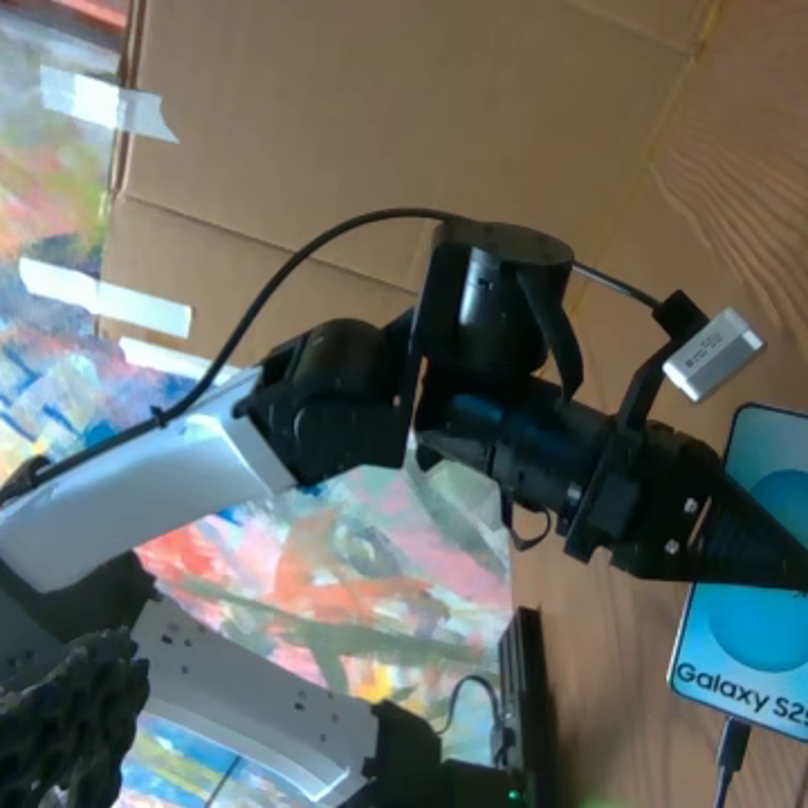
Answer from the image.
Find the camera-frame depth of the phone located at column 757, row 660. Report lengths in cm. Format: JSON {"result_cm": 33.1}
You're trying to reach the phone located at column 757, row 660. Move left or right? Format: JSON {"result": "right"}
